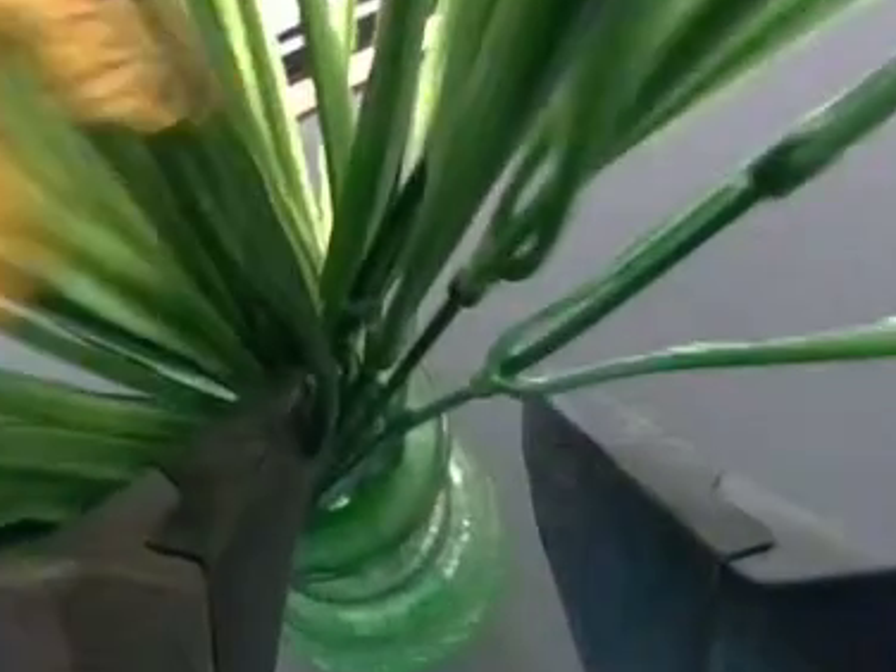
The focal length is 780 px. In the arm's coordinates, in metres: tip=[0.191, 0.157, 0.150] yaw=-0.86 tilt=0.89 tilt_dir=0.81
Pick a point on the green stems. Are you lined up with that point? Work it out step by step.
Green stems: pixel (372, 249)
Spot straight below the gripper: (450, 584)
Offset right in the picture ≈ -0.006 m
Offset up in the picture ≈ 0.022 m
Picture right, in the arm's axes = (cos(yaw), sin(yaw)) = (cos(-0.86), sin(-0.86)) = (0.652, -0.758)
Picture up, in the arm's axes = (-sin(yaw), cos(yaw)) = (0.758, 0.652)
Move = offset right × picture right + offset up × picture up = -0.006 × (0.652, -0.758) + 0.022 × (0.758, 0.652) = (0.013, 0.019) m
Target = tip + move = (0.191, 0.157) + (0.013, 0.019) = (0.204, 0.176) m
Length of the move = √(0.013² + 0.019²) = 0.023 m
Lined up (within 0.02 m)? 0.023 ≥ 0.02, so no
